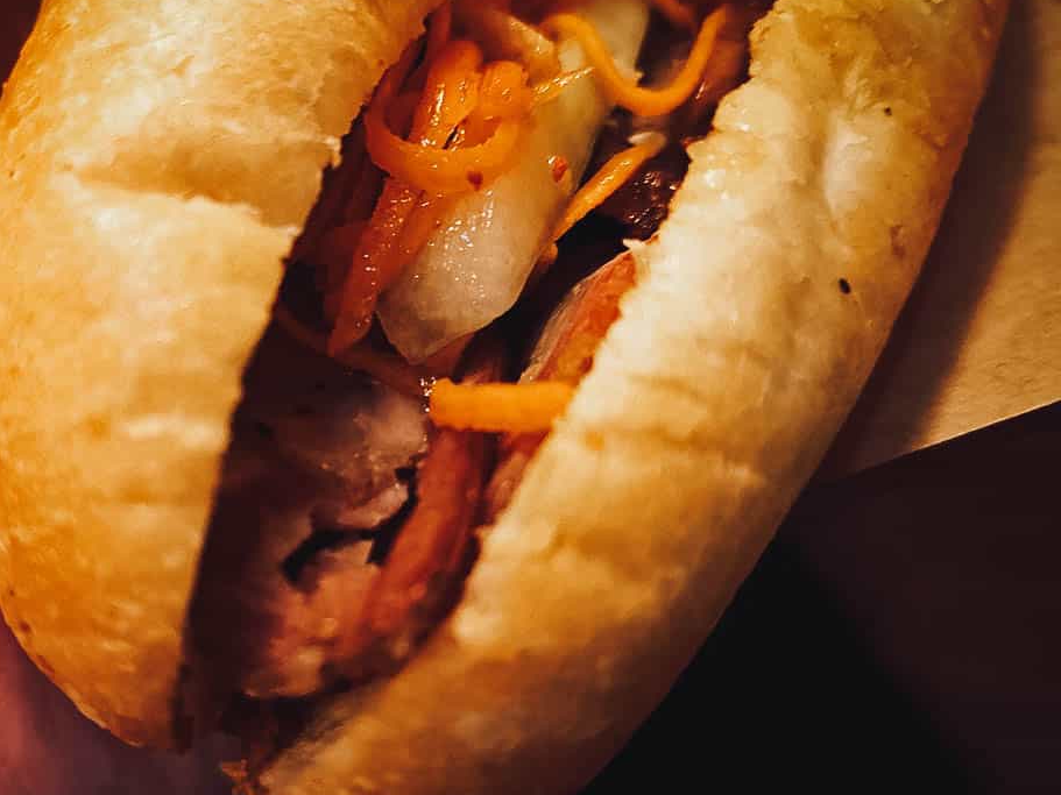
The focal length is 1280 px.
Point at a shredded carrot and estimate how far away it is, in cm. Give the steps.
Location: (409, 185)
Edges: (336, 350), (469, 43)
Apparent size = √((469 − 336)² + (350 − 43)²) = 335 px
Real size ≈ 3.0 cm
Distance = focal length × real size ÷ apparent size = 1280 × 3.0 ÷ 335 = 11.5 cm
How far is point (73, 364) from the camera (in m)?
0.102
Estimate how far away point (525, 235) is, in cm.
11.7
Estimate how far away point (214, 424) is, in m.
0.100
